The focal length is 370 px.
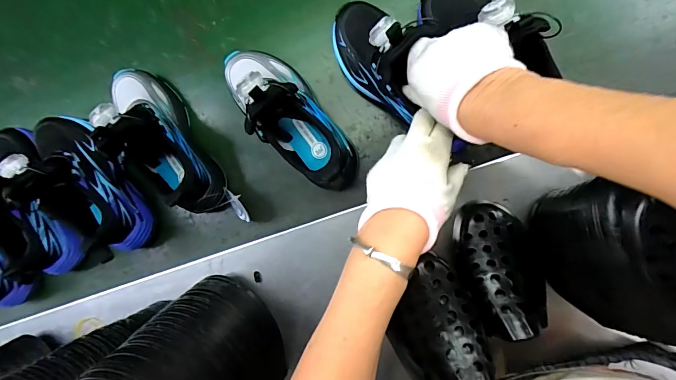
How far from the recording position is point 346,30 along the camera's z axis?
42.6cm

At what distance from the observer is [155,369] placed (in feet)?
0.98

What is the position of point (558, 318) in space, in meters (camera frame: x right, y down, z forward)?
(0.288, 0.169, 0.489)

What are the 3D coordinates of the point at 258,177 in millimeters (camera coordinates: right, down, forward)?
(-107, -17, 504)

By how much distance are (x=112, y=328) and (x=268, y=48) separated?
384 millimetres

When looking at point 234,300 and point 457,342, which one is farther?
point 234,300

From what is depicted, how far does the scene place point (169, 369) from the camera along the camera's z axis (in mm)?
307

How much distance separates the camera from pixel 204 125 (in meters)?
0.51

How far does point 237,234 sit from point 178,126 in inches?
6.21

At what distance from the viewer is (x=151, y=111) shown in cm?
43.6

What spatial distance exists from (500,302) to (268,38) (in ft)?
1.37

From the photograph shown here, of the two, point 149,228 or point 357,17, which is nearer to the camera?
point 357,17

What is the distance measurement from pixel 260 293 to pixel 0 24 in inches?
22.05

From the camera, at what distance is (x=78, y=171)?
17.78 inches

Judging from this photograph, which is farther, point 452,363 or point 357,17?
point 357,17

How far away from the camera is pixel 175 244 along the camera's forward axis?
1.685ft

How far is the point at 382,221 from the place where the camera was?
29.4 cm

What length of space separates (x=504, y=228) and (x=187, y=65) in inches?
17.38

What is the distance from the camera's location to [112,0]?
1.720 ft

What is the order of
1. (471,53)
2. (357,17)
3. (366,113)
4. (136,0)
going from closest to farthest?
(471,53)
(357,17)
(366,113)
(136,0)

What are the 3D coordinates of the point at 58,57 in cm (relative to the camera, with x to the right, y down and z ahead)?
(-40.5, -19.2, 54.3)

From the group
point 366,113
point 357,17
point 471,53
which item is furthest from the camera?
point 366,113

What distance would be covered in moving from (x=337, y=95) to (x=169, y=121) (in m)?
0.21
